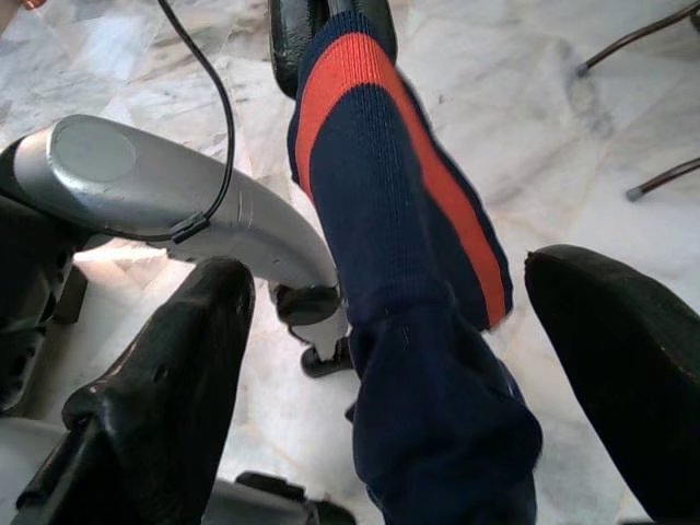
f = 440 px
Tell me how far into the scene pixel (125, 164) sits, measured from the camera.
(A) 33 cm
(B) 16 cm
A

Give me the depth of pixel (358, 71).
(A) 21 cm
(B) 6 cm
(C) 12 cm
C

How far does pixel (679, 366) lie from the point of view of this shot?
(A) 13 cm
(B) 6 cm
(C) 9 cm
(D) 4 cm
B

